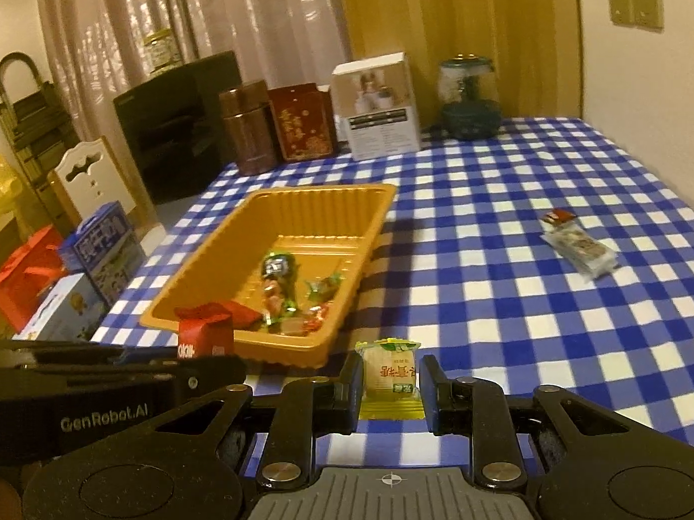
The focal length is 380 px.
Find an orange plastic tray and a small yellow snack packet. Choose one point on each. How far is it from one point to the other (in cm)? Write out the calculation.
Orange plastic tray: pixel (329, 226), depth: about 50.3 cm
Small yellow snack packet: pixel (390, 373), depth: about 13.6 cm
Gap across the image: about 13.0 cm
Depth gap = 50.3 - 13.6 = 36.7 cm
Straight-line distance = sqrt(gap across the image^2 + depth gap^2) = sqrt(13.0^2 + 36.7^2) = 38.9 cm
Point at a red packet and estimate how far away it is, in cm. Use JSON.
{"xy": [206, 326], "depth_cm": 17.2}
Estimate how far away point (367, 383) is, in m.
0.135
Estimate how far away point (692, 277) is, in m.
0.322
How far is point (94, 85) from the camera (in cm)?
139.3
